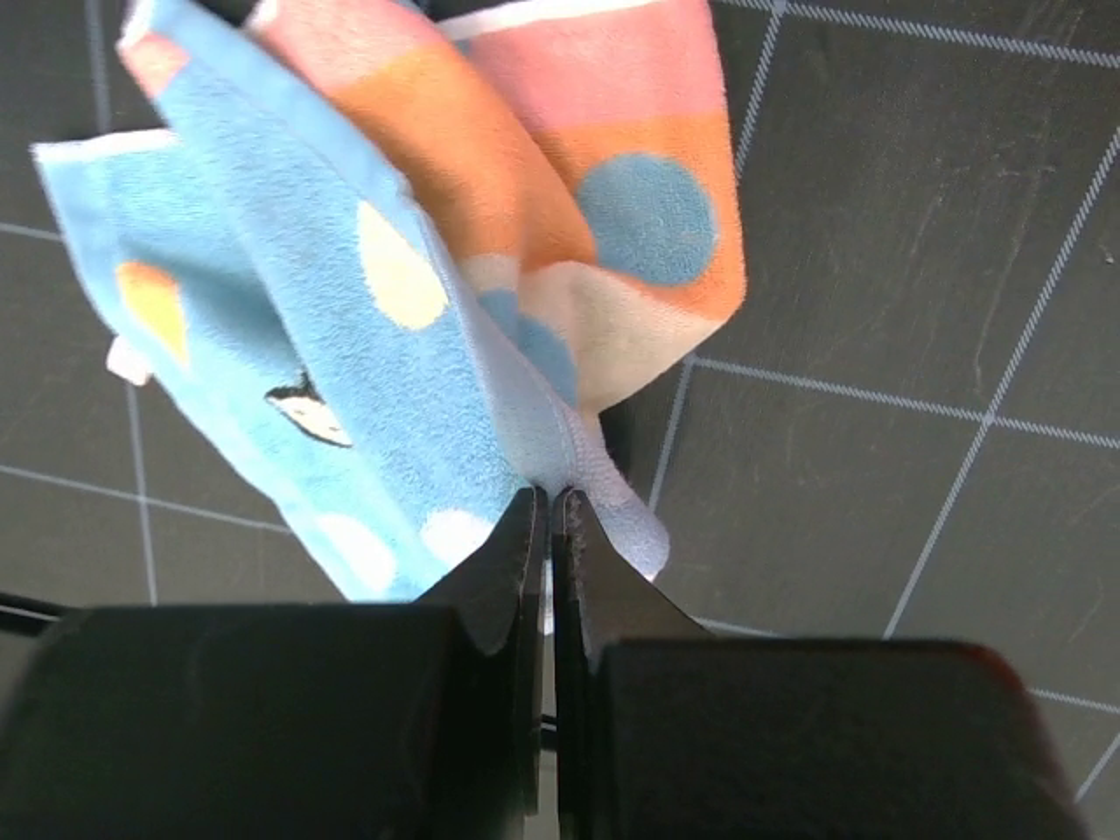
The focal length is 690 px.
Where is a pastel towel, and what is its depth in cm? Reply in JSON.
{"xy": [391, 263], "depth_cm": 19.1}
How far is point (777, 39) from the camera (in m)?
0.198
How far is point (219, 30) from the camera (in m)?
0.201
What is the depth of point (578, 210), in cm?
20.8
